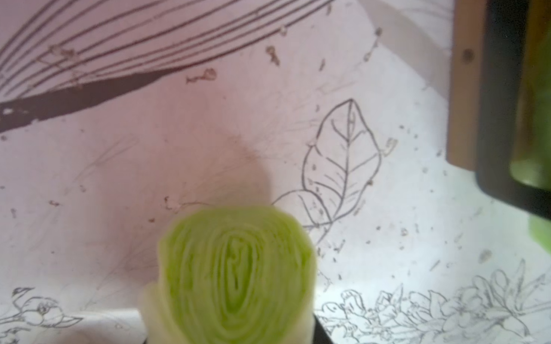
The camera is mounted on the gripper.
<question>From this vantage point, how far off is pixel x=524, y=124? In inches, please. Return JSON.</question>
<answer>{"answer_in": 3.4}</answer>
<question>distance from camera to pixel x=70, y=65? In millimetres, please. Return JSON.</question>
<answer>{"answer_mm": 63}</answer>
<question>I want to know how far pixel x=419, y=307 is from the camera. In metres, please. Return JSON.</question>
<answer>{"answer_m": 0.125}</answer>
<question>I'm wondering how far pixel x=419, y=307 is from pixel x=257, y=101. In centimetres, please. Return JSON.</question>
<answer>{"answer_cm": 11.3}</answer>
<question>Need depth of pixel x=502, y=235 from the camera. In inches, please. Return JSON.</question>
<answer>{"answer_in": 4.8}</answer>
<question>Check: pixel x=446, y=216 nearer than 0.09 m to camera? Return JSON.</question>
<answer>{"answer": false}</answer>
